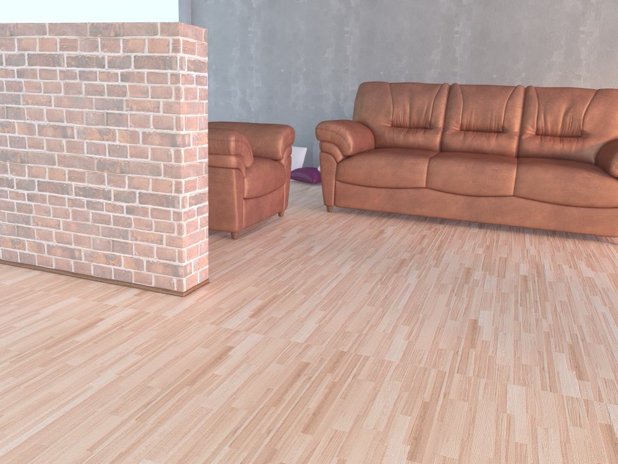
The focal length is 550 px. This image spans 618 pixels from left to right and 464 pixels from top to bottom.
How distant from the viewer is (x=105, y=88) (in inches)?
85.0

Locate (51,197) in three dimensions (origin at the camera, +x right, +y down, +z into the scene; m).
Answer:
(-1.11, -0.15, 2.37)

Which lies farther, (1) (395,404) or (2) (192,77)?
(2) (192,77)

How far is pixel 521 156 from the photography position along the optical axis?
4.03 metres

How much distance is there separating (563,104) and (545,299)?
7.10 ft

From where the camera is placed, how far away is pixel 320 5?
17.8ft

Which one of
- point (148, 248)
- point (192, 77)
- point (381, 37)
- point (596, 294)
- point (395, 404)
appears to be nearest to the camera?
point (395, 404)

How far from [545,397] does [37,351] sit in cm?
155

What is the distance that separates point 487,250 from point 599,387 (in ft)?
5.09

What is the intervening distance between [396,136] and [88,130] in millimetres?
2622

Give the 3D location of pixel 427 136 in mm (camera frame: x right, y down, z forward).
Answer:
(913, -735, 4219)

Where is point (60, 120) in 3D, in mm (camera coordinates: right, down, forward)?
(-1025, -461, 2266)

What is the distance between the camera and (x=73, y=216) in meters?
2.35

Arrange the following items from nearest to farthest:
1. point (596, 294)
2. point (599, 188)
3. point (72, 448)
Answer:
1. point (72, 448)
2. point (596, 294)
3. point (599, 188)

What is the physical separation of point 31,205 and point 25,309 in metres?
0.57

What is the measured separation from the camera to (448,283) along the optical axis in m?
2.54

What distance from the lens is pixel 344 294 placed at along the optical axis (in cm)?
234

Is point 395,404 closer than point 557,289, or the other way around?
point 395,404

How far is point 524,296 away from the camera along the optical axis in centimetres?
241

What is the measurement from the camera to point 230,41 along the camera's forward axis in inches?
229

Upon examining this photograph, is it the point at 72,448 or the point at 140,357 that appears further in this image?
the point at 140,357

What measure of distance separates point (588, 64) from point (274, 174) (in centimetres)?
312

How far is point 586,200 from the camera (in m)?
3.37
